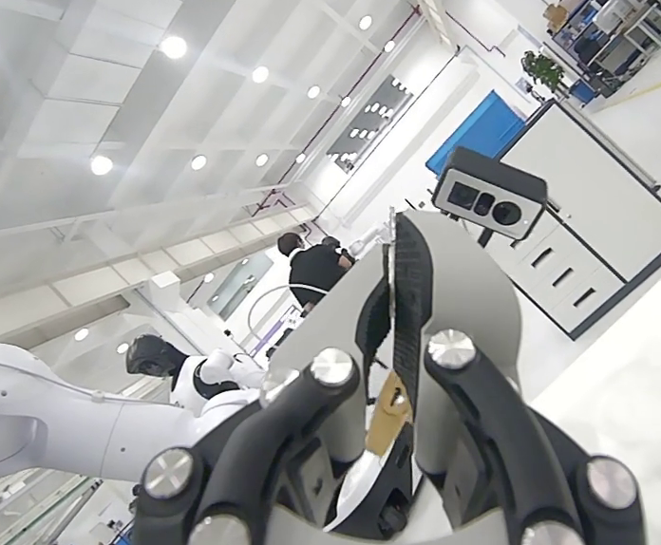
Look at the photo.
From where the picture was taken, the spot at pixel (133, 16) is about 331cm away.
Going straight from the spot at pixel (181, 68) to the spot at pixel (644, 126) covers 428cm.
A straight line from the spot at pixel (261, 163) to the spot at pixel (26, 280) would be 326cm long.
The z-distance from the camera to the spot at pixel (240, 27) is 431cm.
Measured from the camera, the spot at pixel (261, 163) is 658cm away.
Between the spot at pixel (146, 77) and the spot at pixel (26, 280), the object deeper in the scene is the spot at pixel (26, 280).
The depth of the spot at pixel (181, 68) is 418cm.
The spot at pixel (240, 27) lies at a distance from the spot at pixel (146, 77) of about 106cm.
